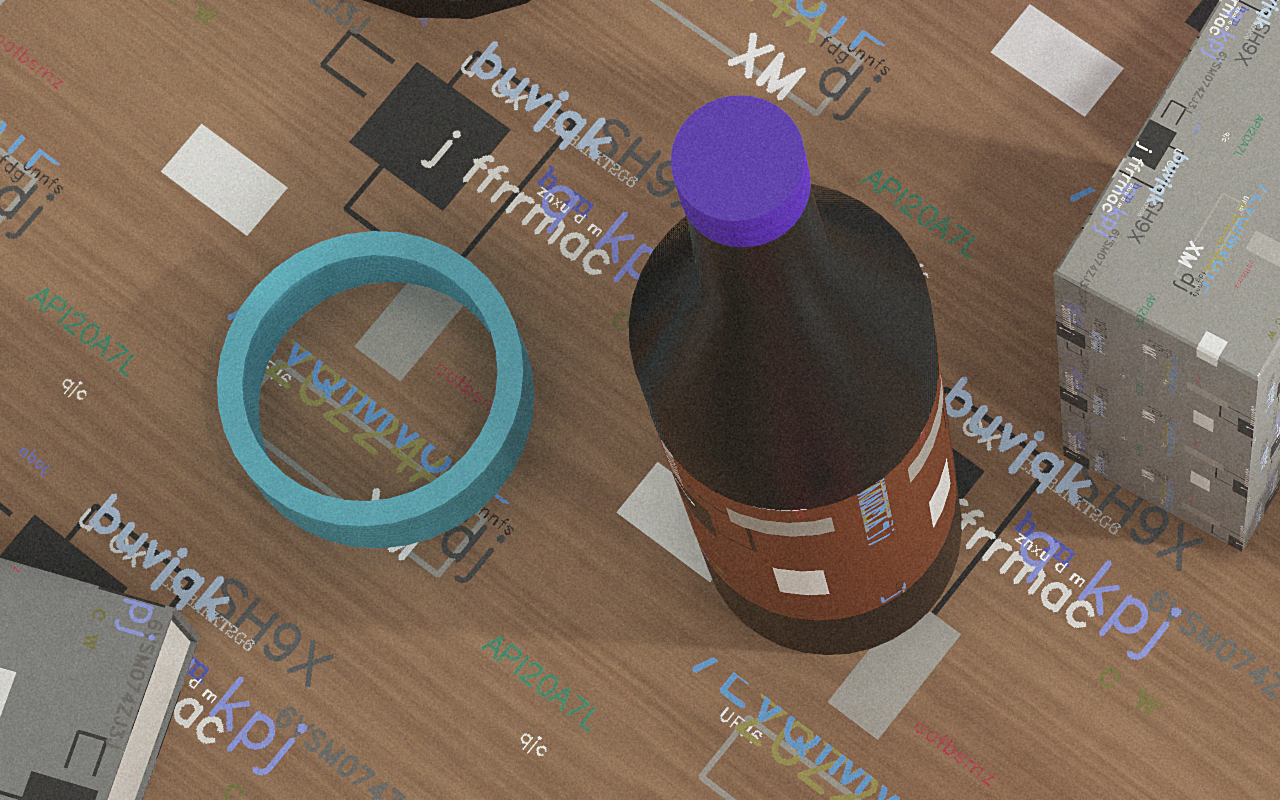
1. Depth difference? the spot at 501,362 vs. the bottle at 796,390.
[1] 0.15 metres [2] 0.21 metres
2
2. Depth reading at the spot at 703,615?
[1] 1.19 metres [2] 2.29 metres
1
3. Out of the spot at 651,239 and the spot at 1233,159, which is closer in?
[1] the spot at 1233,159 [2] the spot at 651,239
1
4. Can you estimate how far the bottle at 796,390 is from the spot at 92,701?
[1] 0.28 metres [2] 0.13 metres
1
